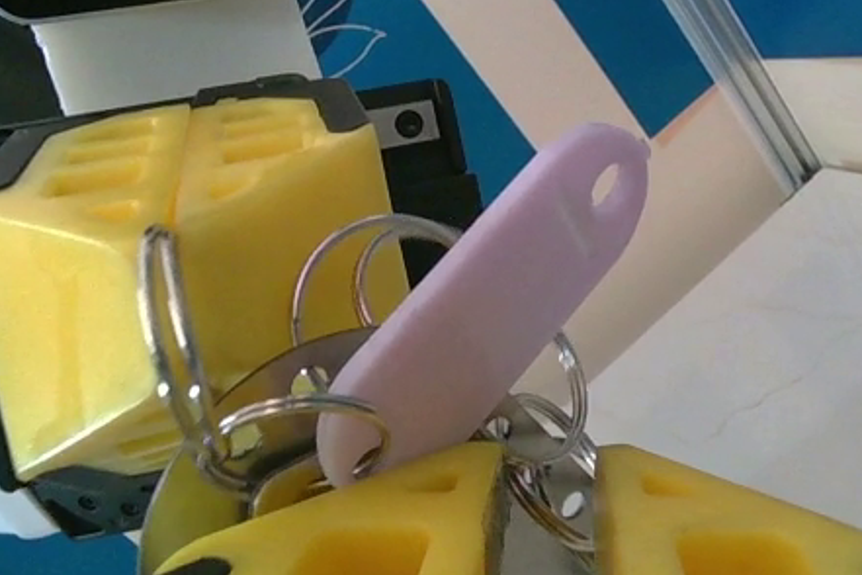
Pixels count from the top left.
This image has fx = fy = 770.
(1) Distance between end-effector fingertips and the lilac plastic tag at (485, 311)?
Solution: ~25mm
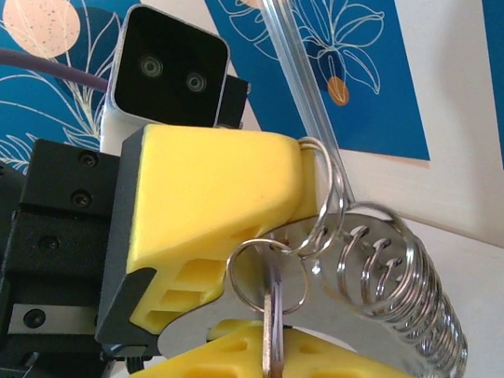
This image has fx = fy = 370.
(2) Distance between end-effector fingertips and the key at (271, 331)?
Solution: ~20mm
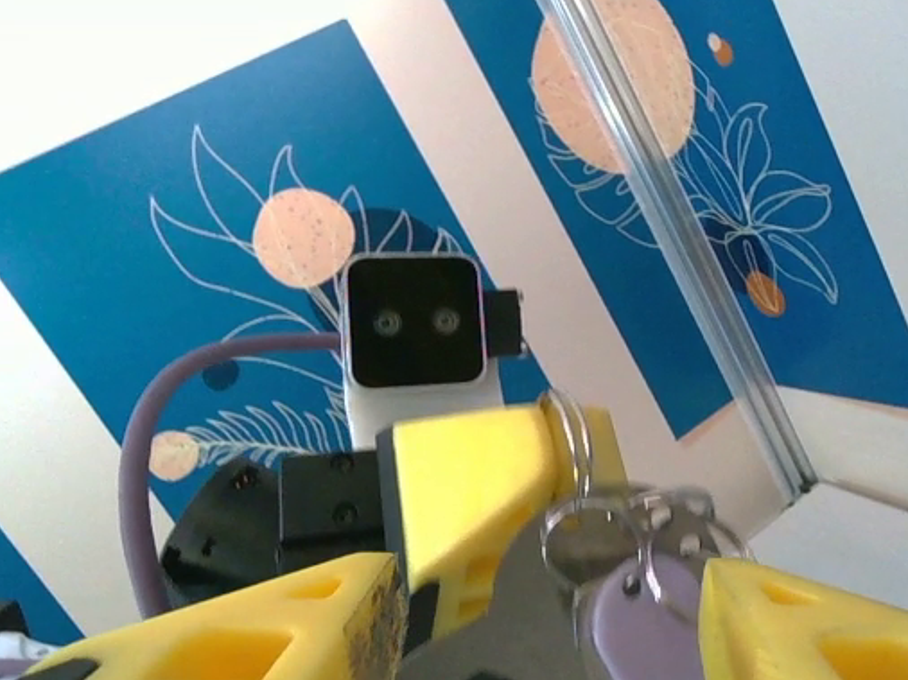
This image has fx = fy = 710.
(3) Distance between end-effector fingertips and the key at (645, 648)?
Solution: ~31mm
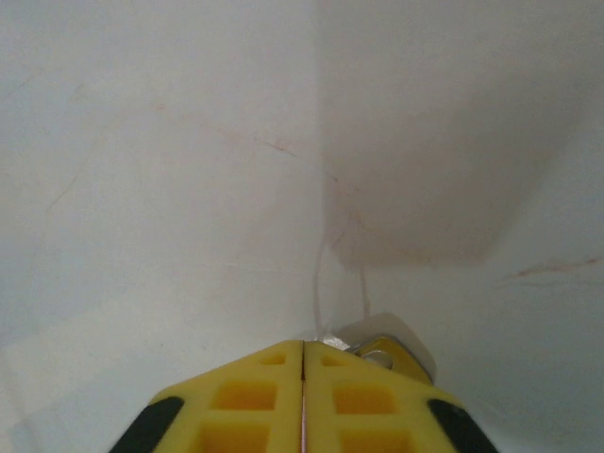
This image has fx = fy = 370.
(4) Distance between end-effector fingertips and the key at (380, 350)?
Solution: ~19mm
